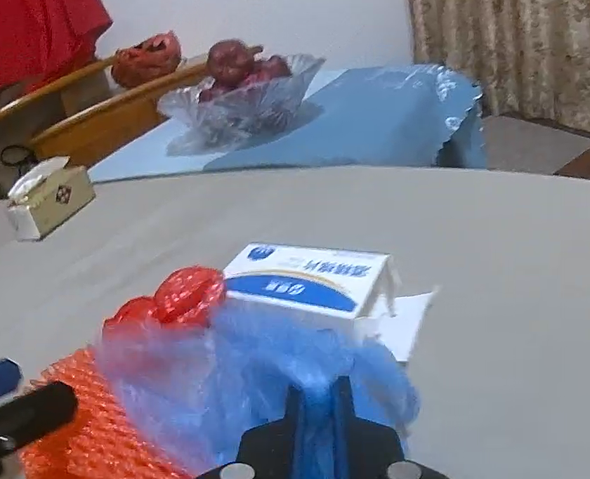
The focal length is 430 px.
> distance from camera to the crumpled red wrapper seen at (177, 296), in millimeters? Digits only.
247
> Checking: how far is the point at (350, 109) from my camera right now, in millimeters? Digits only.
656
> Is the point at (135, 40) or the point at (71, 310) the nearer one?
point at (71, 310)
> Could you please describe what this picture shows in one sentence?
A gripper holds a thin, translucent blue material above a grey tabletop with a white and blue box, crumpled red items, orange netting and a tissue box, while a clear bowl of dark red, round items sits on a pale blue surface behind.
> How much further away from here is the point at (530, 80) than the point at (433, 253), in millimeters? Digits only.
1512
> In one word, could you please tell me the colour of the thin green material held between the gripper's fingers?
Blue
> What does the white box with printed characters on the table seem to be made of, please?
It seems to be made of thin cardboard.
